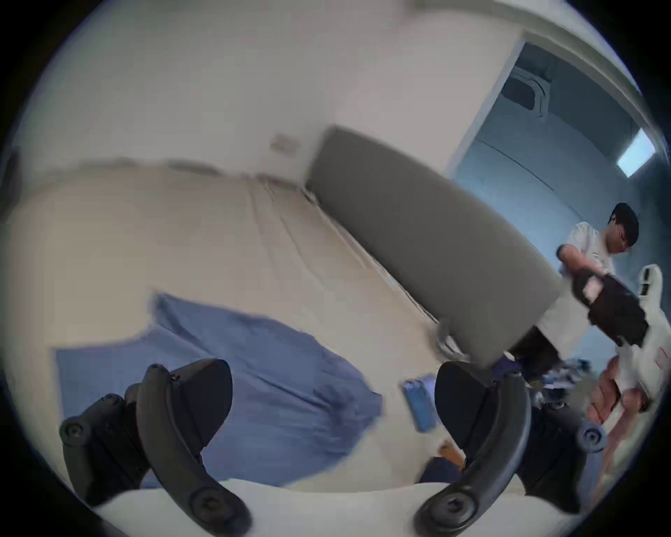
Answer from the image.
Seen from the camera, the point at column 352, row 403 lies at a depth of 37 cm.
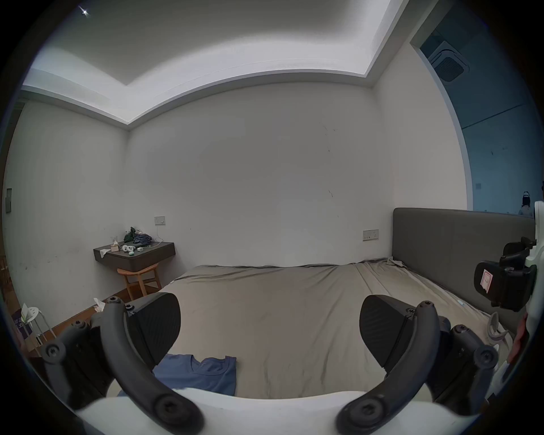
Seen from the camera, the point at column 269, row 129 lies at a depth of 135 cm.
